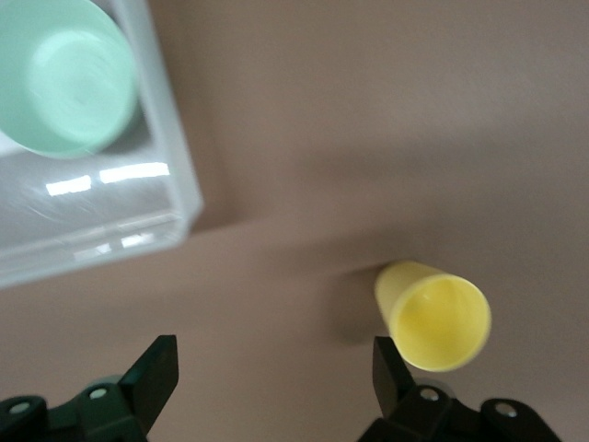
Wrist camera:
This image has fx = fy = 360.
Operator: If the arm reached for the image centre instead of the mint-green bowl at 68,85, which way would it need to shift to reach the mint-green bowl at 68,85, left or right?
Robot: Left.
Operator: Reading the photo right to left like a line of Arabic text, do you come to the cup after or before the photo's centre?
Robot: Before.
